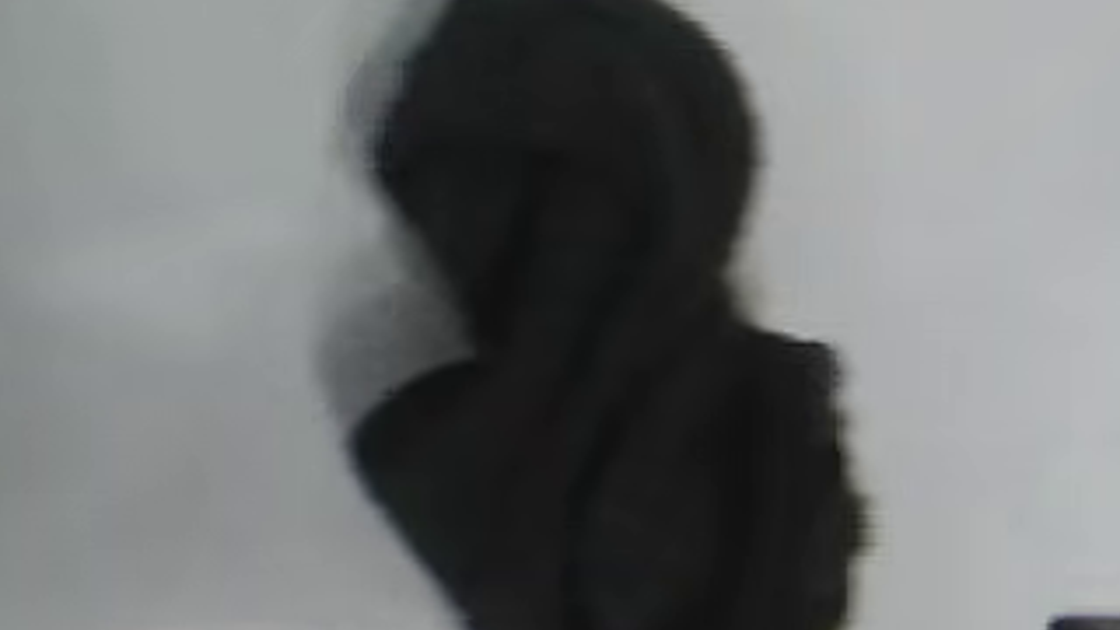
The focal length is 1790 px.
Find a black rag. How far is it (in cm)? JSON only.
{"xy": [621, 488], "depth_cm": 24.0}
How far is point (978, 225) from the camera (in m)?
0.267
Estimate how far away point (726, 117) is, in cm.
24.8
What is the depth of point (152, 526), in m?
0.281
